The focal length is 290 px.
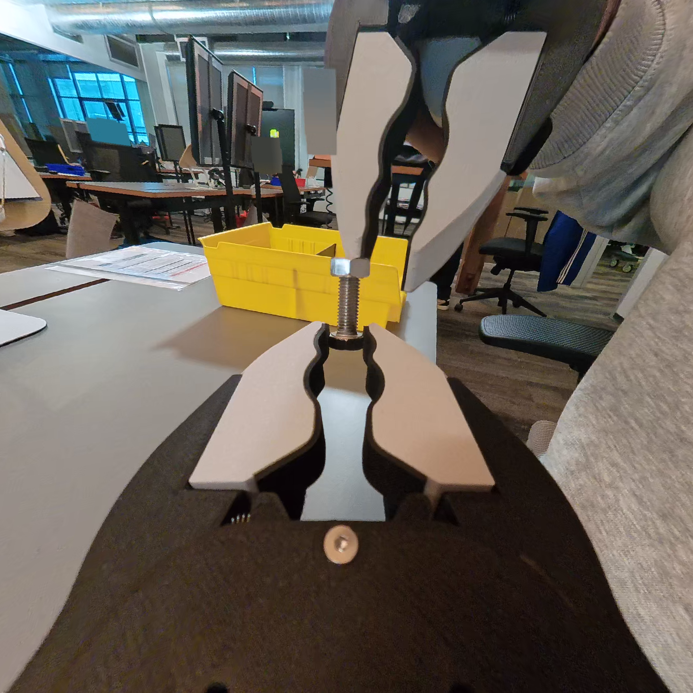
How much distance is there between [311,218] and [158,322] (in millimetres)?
3424

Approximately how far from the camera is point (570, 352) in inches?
13.44

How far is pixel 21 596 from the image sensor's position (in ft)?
0.48

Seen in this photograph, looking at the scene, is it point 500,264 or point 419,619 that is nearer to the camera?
point 419,619

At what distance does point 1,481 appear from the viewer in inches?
7.76

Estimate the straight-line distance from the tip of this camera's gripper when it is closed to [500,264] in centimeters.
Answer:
245.4

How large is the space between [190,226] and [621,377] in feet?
13.55

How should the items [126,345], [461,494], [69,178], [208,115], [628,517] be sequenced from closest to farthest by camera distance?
[461,494] → [628,517] → [126,345] → [208,115] → [69,178]

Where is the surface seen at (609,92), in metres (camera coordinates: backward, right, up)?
(-0.171, 0.154, 0.149)

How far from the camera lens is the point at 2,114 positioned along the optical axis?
15.043 ft

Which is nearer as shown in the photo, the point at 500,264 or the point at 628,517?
the point at 628,517

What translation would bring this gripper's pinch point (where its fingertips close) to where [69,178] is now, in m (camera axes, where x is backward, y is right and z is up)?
(-2.735, -2.746, 1.658)

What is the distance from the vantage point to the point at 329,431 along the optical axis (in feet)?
0.84

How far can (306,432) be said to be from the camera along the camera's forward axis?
7.5 centimetres

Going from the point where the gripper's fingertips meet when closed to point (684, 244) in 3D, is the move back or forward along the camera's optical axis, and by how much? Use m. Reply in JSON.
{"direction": "forward", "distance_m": 0.035}

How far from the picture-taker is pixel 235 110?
46.17 inches

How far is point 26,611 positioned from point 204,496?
17.9 centimetres

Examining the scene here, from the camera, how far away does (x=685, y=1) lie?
0.15 meters

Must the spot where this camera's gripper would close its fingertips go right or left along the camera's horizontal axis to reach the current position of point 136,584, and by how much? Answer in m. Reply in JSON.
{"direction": "left", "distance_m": 0.034}

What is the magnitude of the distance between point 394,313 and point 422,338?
61 mm

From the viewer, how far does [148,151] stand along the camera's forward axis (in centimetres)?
372.4

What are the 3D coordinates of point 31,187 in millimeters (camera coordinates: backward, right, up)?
(-334, -361, 183)

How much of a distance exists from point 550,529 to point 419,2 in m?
0.17

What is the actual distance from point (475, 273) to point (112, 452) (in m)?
2.95

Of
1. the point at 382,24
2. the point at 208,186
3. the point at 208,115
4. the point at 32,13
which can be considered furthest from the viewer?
the point at 32,13

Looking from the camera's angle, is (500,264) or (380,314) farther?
(500,264)

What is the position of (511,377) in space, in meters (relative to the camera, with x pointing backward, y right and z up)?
(-1.673, 0.952, -0.178)
